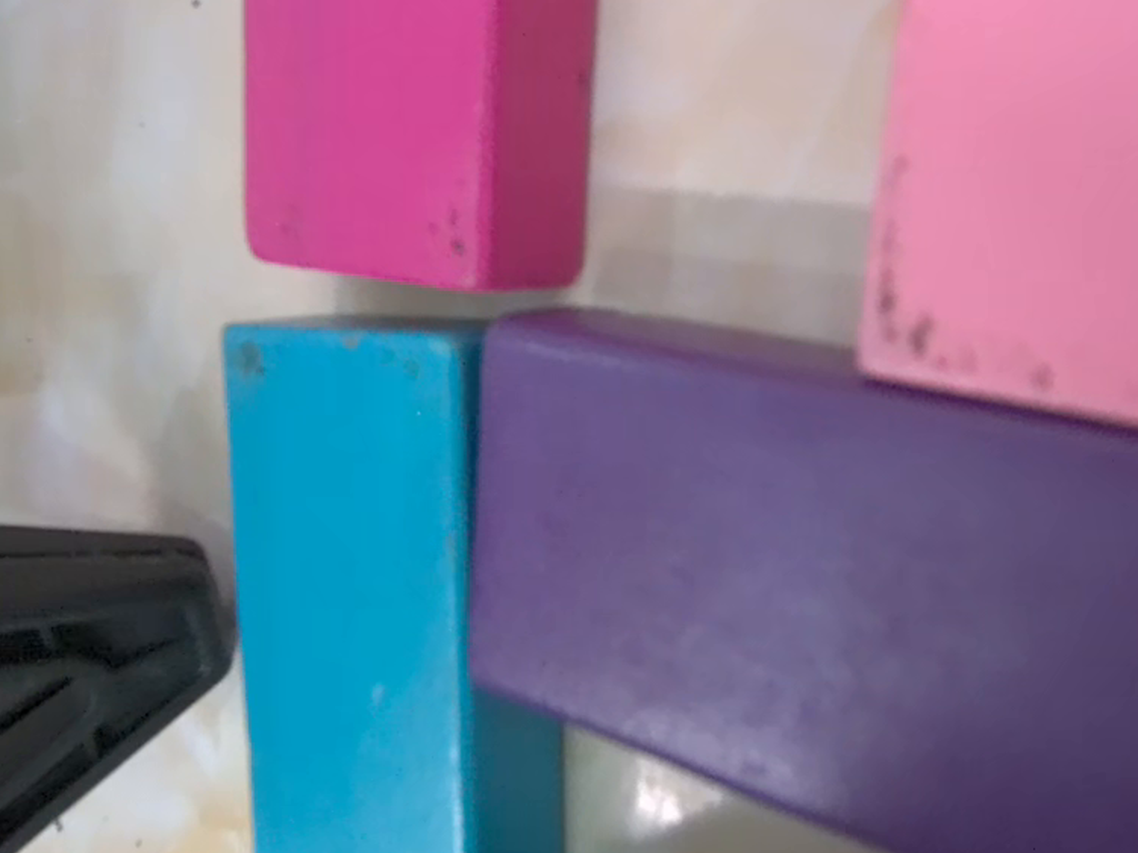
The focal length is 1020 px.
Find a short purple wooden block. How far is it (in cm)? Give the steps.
Pixel: (1055, 650)
Edge pixels: (879, 847), (980, 404)
Size in pixels = √((980 - 879)² + (847 - 404)²) = 454 px
Real size ≈ 2.8 cm
Distance = focal length × real size / size in pixels = 1020 × 2.8 / 454 = 6.3 cm
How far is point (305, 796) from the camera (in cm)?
9.6
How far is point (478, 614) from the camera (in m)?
0.083
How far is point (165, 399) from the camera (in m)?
0.127
